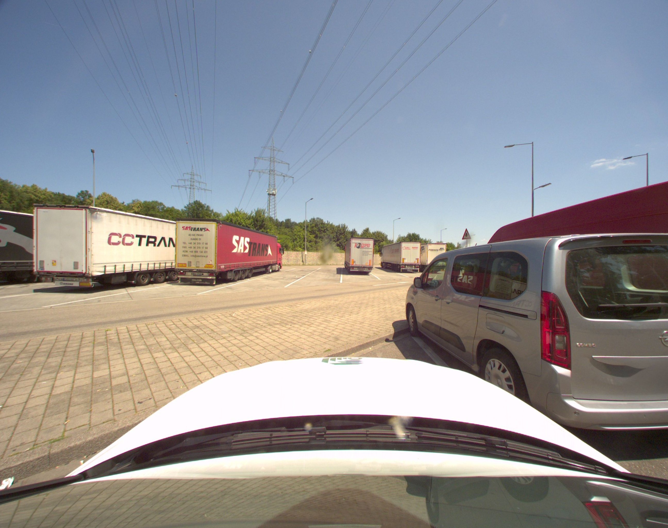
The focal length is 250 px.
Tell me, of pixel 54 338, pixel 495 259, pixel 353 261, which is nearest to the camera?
pixel 495 259

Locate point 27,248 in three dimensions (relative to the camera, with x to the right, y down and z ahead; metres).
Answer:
(-17.68, -0.76, 14.19)

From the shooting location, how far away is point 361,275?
2569cm

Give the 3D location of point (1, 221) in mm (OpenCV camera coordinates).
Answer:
(-17756, -2119, 13179)

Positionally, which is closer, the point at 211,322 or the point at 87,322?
the point at 211,322

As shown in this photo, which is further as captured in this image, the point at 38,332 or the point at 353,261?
the point at 353,261

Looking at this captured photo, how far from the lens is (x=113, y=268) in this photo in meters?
12.6

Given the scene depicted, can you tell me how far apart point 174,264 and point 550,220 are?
65.0 feet

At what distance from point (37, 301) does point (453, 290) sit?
14.8m

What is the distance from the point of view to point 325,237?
57.1 meters

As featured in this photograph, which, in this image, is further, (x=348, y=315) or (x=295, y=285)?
(x=295, y=285)

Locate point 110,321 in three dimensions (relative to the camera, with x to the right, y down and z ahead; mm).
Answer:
(-5843, 1480, 6413)

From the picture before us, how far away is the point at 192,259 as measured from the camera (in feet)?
49.4

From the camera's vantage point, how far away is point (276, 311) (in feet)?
23.2

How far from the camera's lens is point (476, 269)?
121 inches

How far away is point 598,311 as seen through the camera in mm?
2026

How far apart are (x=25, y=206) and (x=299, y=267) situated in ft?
306

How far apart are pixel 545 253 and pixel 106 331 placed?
713cm

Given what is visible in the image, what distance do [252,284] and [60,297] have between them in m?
8.60

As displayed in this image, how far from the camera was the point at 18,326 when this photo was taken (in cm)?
598

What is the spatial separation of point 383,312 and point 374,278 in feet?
55.3

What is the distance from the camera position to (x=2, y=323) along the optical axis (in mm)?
6366

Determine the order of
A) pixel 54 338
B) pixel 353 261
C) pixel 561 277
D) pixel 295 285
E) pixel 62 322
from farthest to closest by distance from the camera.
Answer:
pixel 353 261, pixel 295 285, pixel 62 322, pixel 54 338, pixel 561 277
